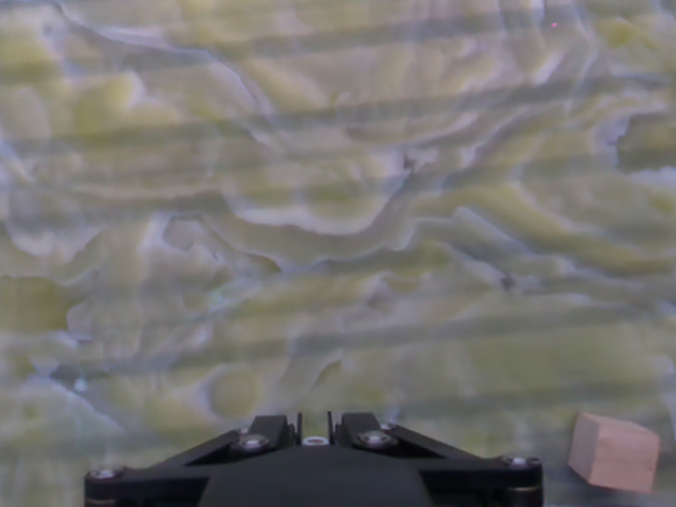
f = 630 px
> what depth is the spot at (x=426, y=68) at
[centimeters] Reply in plain English.
Along the camera's viewing axis, the spot at (x=426, y=68) is 33.4 centimetres out.
> Using depth, how far is the spot at (x=582, y=168) from the spot at (x=564, y=185) (centimeters)? Reply in plain English.
Taking depth into account, the spot at (x=582, y=168) and the spot at (x=564, y=185) are 1.3 centimetres apart.
> Give the depth of the spot at (x=114, y=414) relative to the camera. [centimeters] Reply in plain English.
Seen from the camera, the spot at (x=114, y=414) lies at a depth of 33.0 centimetres.
> I'd like the distance from the camera to the spot at (x=96, y=310). [centimeters] Reply in plain English.
From where the picture was taken, the spot at (x=96, y=310) is about 32.9 centimetres away.
> The spot at (x=58, y=366): more than 22 centimetres from the lens or not?
Yes.
> How far is the spot at (x=582, y=168) from me, looking through this camera (centimeters)? Reply in plain English.
From where the picture was taken, the spot at (x=582, y=168) is about 33.5 centimetres away.
> What's the straight distance from the spot at (x=58, y=366) over to the spot at (x=426, y=68) (centimeters)? Reply in plain English.
From the spot at (x=58, y=366) to the spot at (x=426, y=68) it is 24.7 centimetres.
> From where this photo was taken, how far away is the spot at (x=564, y=185) (centimeters)? Reply in plain English.
From where the picture was taken, the spot at (x=564, y=185) is about 33.5 centimetres away.
